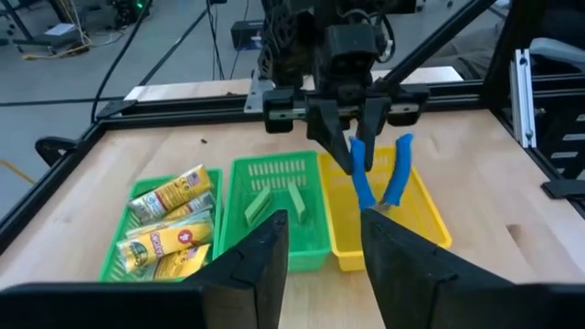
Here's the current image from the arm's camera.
Distance from the fingertips to the yellow bin near column 415, row 215: 10.7 inches.
The eraser near column 259, row 205 lies roughly 10.9 inches from the fingertips.
